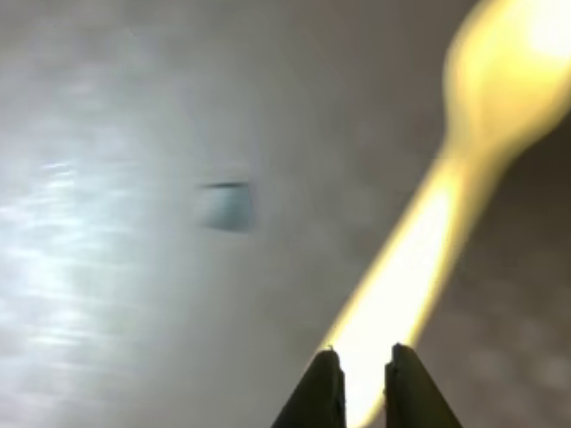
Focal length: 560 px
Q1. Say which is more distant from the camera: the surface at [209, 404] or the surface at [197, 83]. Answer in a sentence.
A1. Seen from the camera, of the surface at [209, 404] and the surface at [197, 83] the further one is the surface at [209, 404].

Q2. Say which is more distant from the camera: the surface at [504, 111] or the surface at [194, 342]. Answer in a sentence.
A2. Seen from the camera, of the surface at [504, 111] and the surface at [194, 342] the further one is the surface at [194, 342].

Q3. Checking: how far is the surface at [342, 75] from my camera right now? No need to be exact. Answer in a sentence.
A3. The surface at [342, 75] lies at roughly 169 mm from the camera.

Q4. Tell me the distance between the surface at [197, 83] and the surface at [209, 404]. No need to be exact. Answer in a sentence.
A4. From the surface at [197, 83] to the surface at [209, 404] it is 109 mm.

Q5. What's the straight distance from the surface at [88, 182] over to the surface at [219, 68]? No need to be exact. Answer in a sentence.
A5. The surface at [219, 68] lies at a distance from the surface at [88, 182] of about 55 mm.

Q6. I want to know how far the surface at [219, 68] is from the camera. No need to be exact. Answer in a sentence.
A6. In camera coordinates, the surface at [219, 68] has a depth of 172 mm.

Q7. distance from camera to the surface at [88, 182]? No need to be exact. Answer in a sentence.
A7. In this image, the depth of the surface at [88, 182] is roughly 184 mm.

